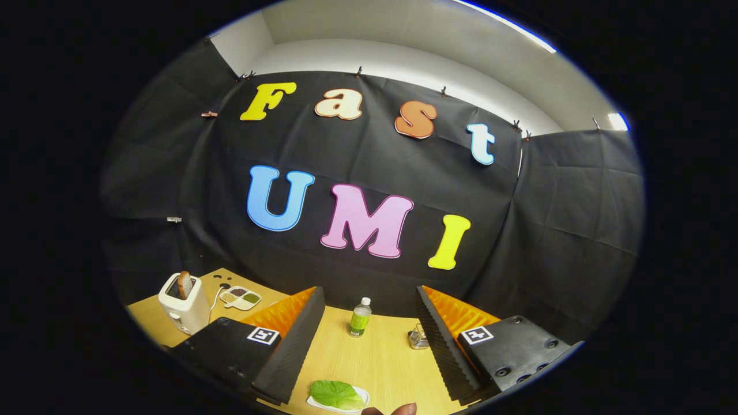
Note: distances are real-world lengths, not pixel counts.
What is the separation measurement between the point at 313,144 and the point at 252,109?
0.506 meters

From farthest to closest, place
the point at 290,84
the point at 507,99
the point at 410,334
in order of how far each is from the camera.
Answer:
the point at 507,99 → the point at 290,84 → the point at 410,334

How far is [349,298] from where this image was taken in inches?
32.02

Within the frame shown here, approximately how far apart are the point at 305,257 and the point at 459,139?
969 millimetres

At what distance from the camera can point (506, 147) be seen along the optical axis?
0.785 meters

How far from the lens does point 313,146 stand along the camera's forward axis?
759 mm

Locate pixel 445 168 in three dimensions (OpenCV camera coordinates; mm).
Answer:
(322, -242, 785)

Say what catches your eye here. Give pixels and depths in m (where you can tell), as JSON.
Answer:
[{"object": "white divided dish", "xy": [241, 298], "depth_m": 0.577}, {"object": "small metal holder", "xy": [418, 338], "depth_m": 0.510}, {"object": "small white tray", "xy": [362, 393]}, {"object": "green leaf", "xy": [336, 394]}, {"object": "white toaster", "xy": [184, 304]}, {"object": "green bottle", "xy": [360, 317], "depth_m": 0.542}]

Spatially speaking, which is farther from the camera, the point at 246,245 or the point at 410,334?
the point at 246,245

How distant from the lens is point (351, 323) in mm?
560

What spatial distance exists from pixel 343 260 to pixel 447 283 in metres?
0.518

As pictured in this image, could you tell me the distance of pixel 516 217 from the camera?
2.648 ft

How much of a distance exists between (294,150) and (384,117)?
442 millimetres

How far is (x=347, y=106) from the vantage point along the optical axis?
2.441 ft

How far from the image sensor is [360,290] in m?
0.811

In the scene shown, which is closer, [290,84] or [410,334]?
[410,334]

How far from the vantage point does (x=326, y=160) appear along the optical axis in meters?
0.766

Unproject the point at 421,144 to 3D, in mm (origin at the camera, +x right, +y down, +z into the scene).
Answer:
(210, -362, 775)
